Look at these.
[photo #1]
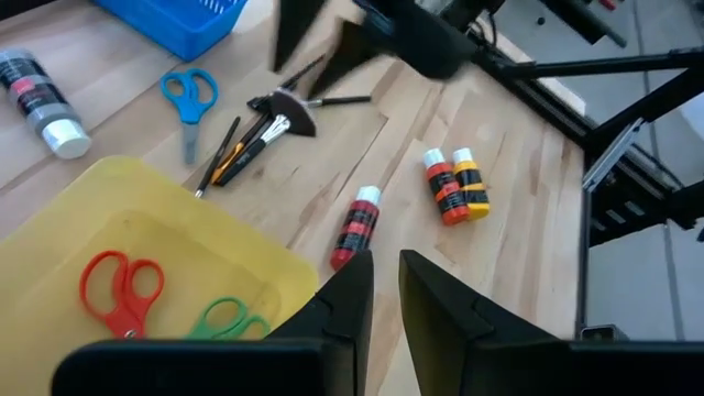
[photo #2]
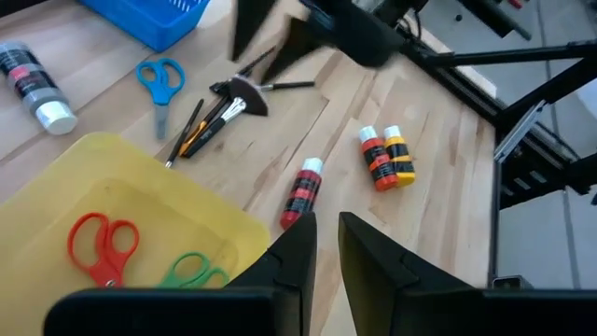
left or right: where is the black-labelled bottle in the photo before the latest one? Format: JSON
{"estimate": "left"}
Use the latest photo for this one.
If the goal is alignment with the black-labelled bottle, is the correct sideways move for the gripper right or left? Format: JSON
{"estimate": "left"}
